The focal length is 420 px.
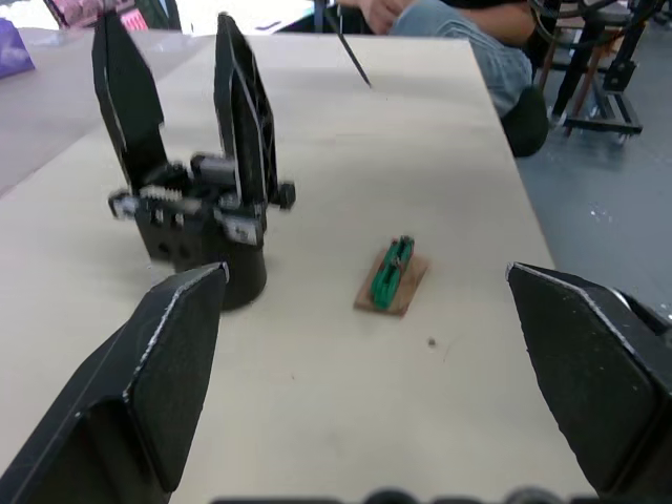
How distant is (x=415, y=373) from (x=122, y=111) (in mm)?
172

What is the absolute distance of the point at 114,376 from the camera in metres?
0.06

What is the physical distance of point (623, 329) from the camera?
67 mm

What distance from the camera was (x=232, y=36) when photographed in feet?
0.49

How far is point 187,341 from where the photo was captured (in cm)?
7.6

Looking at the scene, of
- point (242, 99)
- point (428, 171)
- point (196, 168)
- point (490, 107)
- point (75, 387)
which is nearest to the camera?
point (75, 387)

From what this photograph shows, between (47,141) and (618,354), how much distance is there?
460 mm

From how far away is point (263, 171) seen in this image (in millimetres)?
176

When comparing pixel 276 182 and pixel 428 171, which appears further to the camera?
pixel 428 171

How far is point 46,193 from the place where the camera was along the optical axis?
310 mm

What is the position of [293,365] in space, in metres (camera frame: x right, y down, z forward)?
(-0.020, 0.053, 0.193)

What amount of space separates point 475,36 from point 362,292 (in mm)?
736

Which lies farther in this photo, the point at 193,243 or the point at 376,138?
the point at 376,138

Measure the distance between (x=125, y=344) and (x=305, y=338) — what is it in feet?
0.47

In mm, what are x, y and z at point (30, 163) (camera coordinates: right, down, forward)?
(-261, -75, 349)

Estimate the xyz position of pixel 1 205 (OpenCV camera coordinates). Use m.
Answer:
(-0.246, -0.034, 0.300)

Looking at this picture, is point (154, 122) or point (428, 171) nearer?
point (154, 122)

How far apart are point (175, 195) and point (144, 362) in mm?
149

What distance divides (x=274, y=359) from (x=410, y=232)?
4.84 inches

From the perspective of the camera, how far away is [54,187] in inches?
12.53

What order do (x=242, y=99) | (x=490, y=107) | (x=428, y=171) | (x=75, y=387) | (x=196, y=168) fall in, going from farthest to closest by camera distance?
(x=490, y=107)
(x=428, y=171)
(x=196, y=168)
(x=242, y=99)
(x=75, y=387)

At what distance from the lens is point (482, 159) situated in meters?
0.34

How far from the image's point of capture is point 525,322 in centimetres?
9.6
